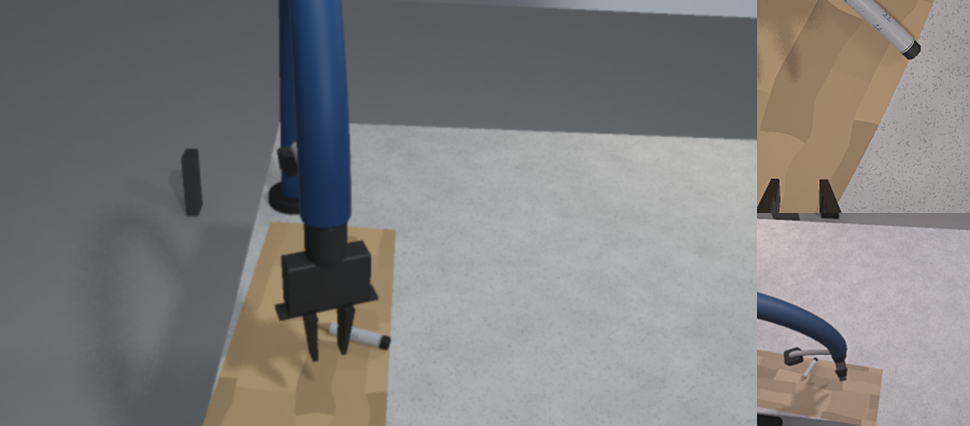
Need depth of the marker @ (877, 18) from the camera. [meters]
0.238 m.
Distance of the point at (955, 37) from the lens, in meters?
0.279 m.
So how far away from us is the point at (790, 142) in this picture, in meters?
0.267 m.
